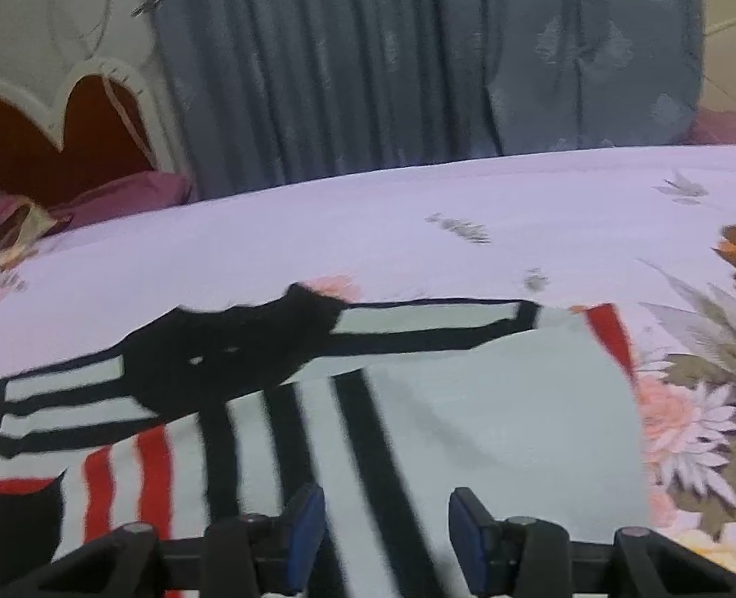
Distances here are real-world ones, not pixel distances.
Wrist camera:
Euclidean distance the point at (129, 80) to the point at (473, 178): 1415 mm
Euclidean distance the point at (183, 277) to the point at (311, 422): 224 mm
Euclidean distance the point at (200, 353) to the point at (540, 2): 1372 mm
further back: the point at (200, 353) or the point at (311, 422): The point at (200, 353)
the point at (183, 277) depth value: 426 mm
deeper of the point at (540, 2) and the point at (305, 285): The point at (540, 2)
